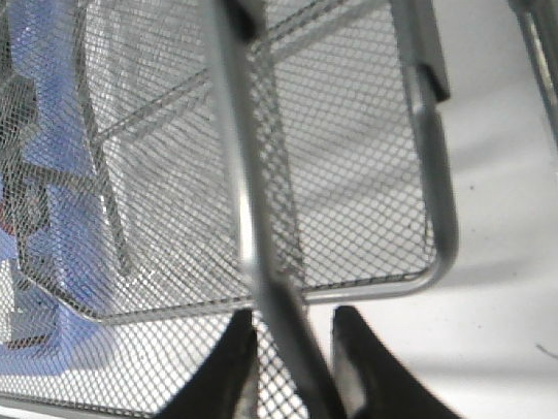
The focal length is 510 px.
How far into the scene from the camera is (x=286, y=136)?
22.8 cm

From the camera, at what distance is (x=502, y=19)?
0.546 feet

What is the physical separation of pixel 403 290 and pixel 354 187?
0.077 m

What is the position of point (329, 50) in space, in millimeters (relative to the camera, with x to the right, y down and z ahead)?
(21, -66, 212)

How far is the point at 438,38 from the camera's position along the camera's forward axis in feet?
0.355

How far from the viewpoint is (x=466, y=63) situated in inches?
6.89

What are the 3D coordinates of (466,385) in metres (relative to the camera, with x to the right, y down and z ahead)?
(0.066, 0.062, 0.179)

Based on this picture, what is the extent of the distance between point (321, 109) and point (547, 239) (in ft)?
0.332

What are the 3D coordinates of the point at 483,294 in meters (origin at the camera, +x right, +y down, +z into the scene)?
(0.070, 0.029, 0.174)

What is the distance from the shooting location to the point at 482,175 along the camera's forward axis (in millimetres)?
173

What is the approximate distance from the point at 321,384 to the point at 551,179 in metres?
0.114

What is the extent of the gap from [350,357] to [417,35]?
0.218ft

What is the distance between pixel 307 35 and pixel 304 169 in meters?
0.057

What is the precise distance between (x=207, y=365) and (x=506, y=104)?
0.432 ft

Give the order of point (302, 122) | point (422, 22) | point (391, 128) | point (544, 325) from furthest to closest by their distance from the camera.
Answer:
point (302, 122) → point (391, 128) → point (544, 325) → point (422, 22)

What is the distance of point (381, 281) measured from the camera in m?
0.145

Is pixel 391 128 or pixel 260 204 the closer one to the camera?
pixel 260 204

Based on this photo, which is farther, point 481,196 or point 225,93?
point 481,196

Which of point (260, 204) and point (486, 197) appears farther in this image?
point (486, 197)

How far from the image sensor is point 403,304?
0.195 meters

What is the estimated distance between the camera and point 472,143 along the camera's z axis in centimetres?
17.5

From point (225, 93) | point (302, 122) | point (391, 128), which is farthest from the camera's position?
point (302, 122)

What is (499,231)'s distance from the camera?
0.555 feet
